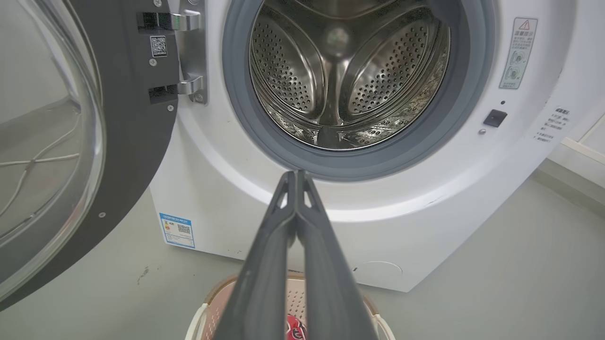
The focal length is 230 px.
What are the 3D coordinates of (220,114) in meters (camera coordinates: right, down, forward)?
(-0.123, -0.075, 0.355)

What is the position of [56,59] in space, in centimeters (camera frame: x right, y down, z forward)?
(-20.1, -8.6, 18.2)

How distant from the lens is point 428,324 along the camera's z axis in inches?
21.36

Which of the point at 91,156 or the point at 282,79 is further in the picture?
the point at 282,79

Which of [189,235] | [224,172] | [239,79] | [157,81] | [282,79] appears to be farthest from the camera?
[282,79]

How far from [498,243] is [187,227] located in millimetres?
986

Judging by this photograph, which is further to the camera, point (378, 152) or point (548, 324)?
point (548, 324)

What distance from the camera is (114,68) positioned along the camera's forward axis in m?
0.22

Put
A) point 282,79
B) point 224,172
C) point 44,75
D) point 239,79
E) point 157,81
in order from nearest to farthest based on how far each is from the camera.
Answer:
point 44,75, point 157,81, point 239,79, point 224,172, point 282,79

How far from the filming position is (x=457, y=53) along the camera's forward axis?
30.6cm

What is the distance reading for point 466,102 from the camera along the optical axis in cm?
30.2

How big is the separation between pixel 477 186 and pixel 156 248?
2.236ft

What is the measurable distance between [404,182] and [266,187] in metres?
0.24

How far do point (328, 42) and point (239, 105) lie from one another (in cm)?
39.5

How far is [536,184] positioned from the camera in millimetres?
1174

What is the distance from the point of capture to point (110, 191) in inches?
10.69

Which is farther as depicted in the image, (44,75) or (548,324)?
(548,324)

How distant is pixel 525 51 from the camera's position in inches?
10.30

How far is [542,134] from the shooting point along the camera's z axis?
29.8cm

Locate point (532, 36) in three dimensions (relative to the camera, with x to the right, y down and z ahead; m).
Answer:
(0.263, -0.146, 0.251)

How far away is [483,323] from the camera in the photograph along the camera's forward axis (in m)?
0.56

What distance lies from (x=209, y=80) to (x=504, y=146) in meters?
0.42

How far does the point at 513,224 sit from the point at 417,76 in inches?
29.28
